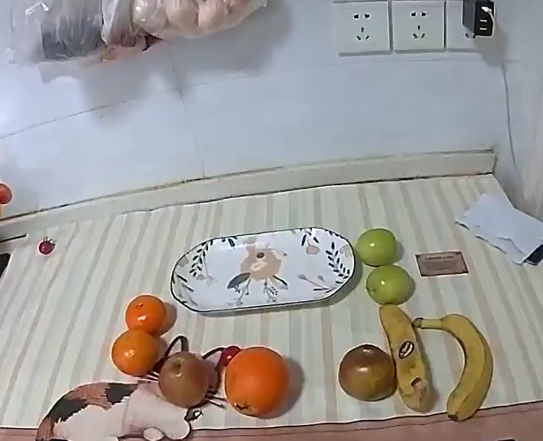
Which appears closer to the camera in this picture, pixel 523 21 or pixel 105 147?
pixel 523 21

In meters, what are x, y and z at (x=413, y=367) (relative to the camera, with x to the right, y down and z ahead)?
(0.168, 0.169, 0.521)

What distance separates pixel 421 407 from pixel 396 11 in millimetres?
581

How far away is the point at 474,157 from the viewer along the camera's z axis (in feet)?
2.767

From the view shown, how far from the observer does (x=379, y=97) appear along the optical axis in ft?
2.581

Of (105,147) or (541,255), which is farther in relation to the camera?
(105,147)

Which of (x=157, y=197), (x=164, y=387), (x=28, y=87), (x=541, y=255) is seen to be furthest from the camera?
(x=157, y=197)

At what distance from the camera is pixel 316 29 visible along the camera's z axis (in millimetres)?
713

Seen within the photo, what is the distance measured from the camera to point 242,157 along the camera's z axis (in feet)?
2.849

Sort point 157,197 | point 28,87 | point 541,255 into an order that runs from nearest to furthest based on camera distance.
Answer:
point 541,255, point 28,87, point 157,197

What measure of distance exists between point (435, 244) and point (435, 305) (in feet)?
0.426

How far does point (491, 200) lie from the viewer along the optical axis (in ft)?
2.493

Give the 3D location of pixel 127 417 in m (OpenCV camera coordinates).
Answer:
(-0.189, 0.249, 0.555)

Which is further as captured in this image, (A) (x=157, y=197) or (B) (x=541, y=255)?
(A) (x=157, y=197)

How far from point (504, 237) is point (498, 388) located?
271mm

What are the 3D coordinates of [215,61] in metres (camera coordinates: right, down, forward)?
(-0.091, -0.264, 0.749)

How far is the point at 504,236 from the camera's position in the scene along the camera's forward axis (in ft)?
2.270

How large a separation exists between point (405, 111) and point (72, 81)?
0.578 meters

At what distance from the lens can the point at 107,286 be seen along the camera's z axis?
76.4 cm

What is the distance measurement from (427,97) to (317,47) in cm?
21.1

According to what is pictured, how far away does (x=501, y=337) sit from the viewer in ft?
1.854

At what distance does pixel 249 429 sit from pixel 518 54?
736mm

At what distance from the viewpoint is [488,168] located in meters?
0.852
